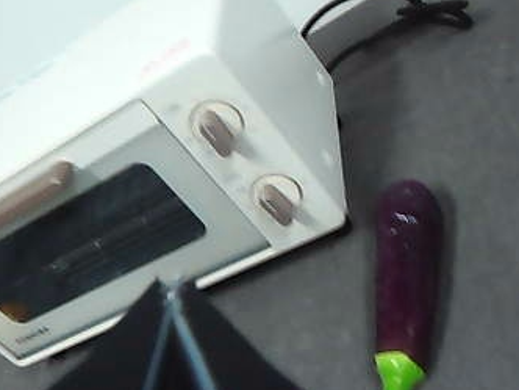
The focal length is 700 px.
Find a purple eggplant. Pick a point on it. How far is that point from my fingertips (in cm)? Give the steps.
Where the fingertips would meet: pixel (177, 295), depth ≈ 13.4 cm
Purple eggplant: pixel (410, 220), depth ≈ 47.5 cm
Forward = object depth − fingertip depth = 47.5 − 13.4 = 34.1 cm
Right of the fingertips ≈ 15.6 cm
Down from the fingertips ≈ 1.5 cm
Straight-line distance = √(forward² + right² + down²) = √(34.1² + 15.6² + 1.5²) = 37.5 cm
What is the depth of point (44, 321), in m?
0.648
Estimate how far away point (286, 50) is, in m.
0.596
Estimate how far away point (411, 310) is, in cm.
43.7
